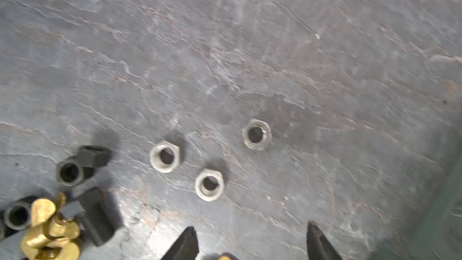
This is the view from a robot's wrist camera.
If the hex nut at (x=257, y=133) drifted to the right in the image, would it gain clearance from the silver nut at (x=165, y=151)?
Yes

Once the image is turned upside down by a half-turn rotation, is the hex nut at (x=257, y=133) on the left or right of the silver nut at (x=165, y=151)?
Left

